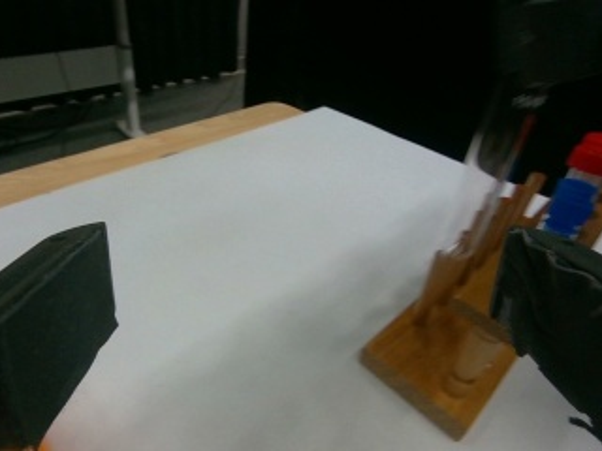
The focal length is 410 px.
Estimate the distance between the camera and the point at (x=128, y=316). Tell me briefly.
Roughly 26 centimetres from the viewpoint.

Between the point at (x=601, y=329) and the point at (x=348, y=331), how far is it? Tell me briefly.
Close to 22 centimetres.

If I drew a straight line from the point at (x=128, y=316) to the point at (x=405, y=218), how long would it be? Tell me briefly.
Straight line: 26 centimetres.

